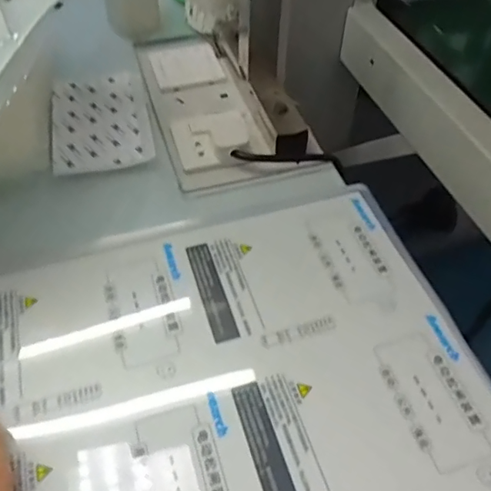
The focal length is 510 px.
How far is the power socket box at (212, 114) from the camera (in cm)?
61.9
